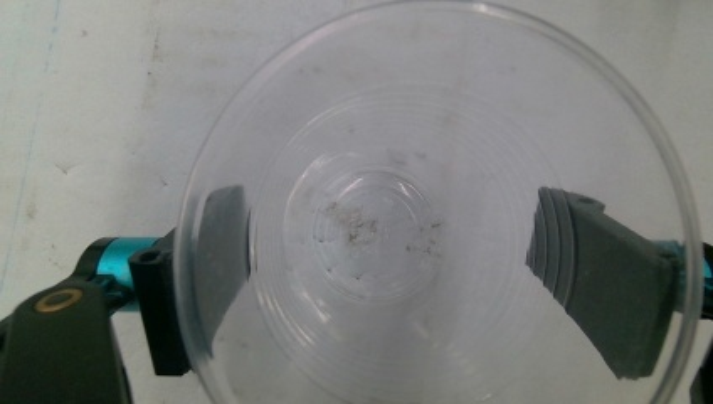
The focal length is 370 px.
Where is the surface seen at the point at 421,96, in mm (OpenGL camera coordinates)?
(27, 42, -146)

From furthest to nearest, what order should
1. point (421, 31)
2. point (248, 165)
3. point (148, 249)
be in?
1. point (421, 31)
2. point (248, 165)
3. point (148, 249)

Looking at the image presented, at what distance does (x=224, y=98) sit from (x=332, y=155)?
48 mm

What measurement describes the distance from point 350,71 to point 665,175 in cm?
13.1

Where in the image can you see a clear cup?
(438, 211)

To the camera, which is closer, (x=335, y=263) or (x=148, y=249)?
(x=148, y=249)

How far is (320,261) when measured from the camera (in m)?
0.138

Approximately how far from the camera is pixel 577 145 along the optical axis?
0.485 feet

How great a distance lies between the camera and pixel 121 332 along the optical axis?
0.383 ft

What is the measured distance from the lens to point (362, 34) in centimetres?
14.8

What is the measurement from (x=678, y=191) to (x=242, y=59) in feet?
0.589

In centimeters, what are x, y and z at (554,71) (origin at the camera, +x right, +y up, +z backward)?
(8.3, 5.4, -15.1)

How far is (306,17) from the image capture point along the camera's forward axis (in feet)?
0.483

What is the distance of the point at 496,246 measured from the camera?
0.465ft

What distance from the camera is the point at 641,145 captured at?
0.472 feet

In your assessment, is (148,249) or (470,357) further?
(470,357)

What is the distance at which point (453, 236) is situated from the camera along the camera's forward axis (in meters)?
0.141

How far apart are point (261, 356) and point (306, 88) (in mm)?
103
